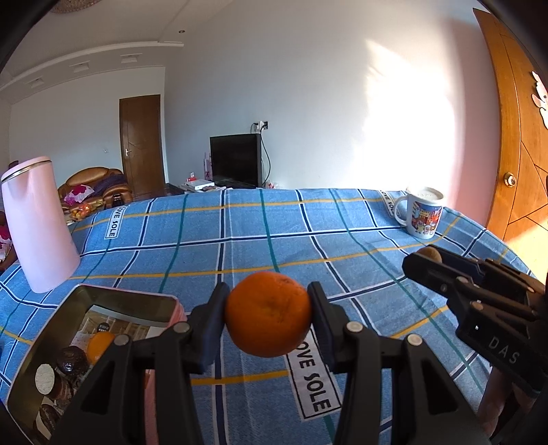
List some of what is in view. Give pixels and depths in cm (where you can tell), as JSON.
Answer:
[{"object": "pink jug", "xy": [38, 226]}, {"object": "table", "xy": [240, 246], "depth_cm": 33.4}, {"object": "open tin", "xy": [99, 301], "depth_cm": 18.0}]

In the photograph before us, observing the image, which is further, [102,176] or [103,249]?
[102,176]

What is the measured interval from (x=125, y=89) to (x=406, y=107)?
14.548 feet

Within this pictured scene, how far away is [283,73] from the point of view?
125.5 centimetres

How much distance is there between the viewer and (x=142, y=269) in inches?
10.86

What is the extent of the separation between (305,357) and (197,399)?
3.99 inches

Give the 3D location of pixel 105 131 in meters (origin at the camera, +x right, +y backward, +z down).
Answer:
(-3.017, -2.644, -1.902)

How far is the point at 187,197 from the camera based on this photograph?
0.40 m

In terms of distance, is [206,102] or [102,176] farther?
[102,176]

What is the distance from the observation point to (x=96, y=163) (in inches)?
106.97

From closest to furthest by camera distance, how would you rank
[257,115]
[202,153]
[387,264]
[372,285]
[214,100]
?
[372,285], [387,264], [257,115], [214,100], [202,153]

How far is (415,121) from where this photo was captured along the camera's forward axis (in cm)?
77.8

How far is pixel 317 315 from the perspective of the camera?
9.2 cm

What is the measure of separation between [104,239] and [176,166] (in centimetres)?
358.1

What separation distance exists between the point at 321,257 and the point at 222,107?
2.22 meters

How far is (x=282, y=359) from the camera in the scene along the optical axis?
0.16 metres

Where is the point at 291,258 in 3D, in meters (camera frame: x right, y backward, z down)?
(0.035, -0.309, 0.036)

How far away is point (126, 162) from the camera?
323.1cm
